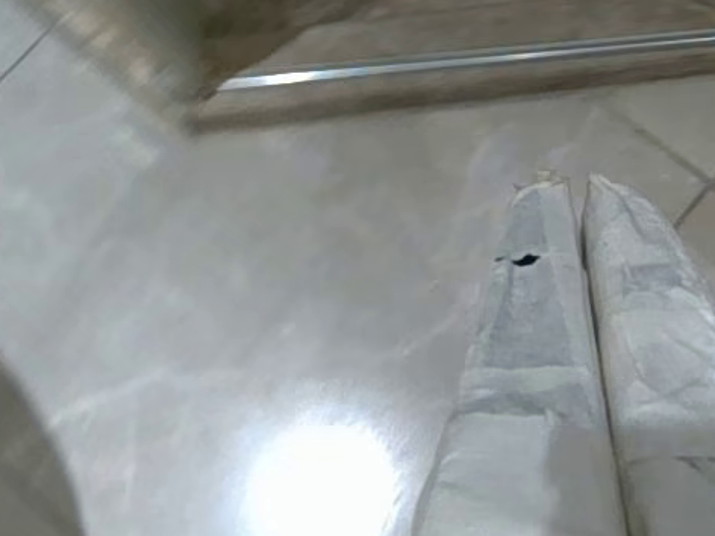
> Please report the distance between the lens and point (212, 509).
It's about 86.6 cm away.
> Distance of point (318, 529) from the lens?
Approximately 84.8 cm.
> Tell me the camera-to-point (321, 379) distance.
Point (321, 379) sits about 87.8 cm away.
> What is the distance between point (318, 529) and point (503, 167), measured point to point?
Around 36.0 cm, point to point.
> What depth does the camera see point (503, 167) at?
Roughly 89.7 cm from the viewpoint.
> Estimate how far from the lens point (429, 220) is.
Point (429, 220) sits about 89.8 cm away.
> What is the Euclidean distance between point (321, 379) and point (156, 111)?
I get 30.4 cm.
